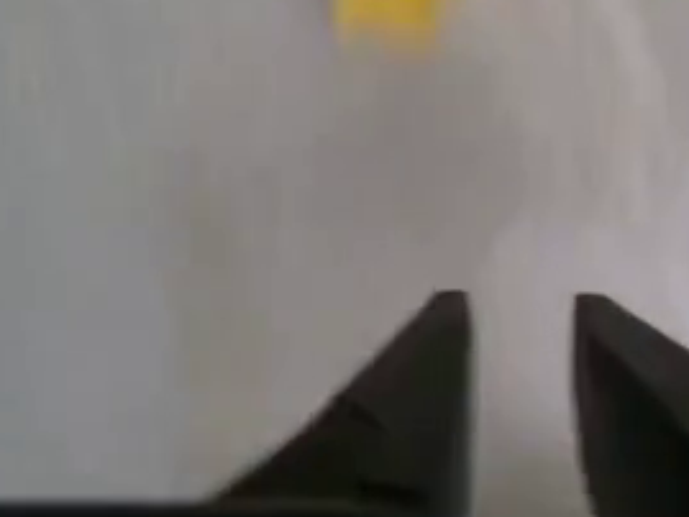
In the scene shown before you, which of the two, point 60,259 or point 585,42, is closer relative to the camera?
point 585,42

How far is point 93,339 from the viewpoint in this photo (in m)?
0.29

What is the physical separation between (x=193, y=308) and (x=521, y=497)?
0.420 ft

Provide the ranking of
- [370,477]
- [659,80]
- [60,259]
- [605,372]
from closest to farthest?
1. [370,477]
2. [605,372]
3. [659,80]
4. [60,259]

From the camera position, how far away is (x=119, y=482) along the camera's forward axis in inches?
11.80

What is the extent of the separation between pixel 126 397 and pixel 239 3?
5.40 inches

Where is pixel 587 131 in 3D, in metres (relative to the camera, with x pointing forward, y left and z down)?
(0.261, -0.079, -0.041)

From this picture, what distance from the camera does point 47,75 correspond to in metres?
0.28

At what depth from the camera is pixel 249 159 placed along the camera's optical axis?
27.5 cm

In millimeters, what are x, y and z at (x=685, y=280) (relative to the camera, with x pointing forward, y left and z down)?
(265, -113, 7)

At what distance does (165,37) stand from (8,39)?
5.1 centimetres

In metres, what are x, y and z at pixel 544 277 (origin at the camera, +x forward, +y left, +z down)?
(0.270, -0.066, 0.006)

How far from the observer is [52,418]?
0.979ft

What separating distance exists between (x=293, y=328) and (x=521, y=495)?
0.315 feet

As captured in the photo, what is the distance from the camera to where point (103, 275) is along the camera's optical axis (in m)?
0.29

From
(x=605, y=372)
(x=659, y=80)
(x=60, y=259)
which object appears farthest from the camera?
(x=60, y=259)

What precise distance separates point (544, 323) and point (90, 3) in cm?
18.1

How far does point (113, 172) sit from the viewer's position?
0.28 metres

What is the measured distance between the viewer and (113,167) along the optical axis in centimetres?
28.1

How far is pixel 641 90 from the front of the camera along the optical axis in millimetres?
256

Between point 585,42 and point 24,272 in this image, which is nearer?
point 585,42

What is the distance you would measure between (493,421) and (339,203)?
0.09 metres
